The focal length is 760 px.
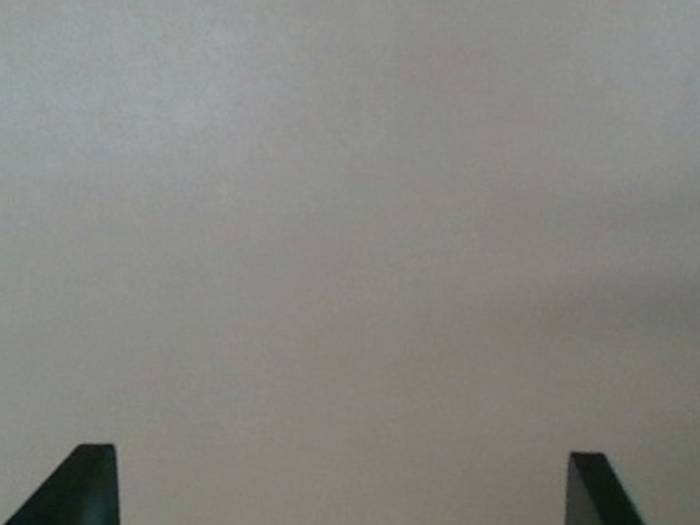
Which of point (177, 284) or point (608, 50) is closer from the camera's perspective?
point (608, 50)

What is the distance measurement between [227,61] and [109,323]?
24.5 centimetres

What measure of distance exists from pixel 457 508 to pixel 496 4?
1.419 ft

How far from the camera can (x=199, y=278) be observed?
658mm

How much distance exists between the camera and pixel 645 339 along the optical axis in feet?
2.116

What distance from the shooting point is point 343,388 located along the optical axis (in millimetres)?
668

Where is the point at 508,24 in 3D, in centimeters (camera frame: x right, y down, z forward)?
(13.0, -19.5, 60.6)

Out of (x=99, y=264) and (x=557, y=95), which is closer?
(x=557, y=95)

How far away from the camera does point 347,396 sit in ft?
2.195

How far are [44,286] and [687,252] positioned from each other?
548mm

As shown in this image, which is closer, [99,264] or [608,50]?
[608,50]

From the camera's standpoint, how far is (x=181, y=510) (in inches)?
27.40

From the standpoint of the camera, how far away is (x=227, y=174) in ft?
2.105

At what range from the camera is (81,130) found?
2.109 feet

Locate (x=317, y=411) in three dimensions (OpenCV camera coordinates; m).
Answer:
(-0.027, 0.128, 0.673)

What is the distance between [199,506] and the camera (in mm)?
695

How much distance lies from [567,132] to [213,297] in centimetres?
32.9

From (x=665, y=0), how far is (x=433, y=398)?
0.385 m

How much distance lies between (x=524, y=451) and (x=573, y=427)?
1.86 inches

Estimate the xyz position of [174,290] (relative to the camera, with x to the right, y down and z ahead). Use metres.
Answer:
(-0.149, 0.022, 0.662)

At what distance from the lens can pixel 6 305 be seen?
2.208 ft
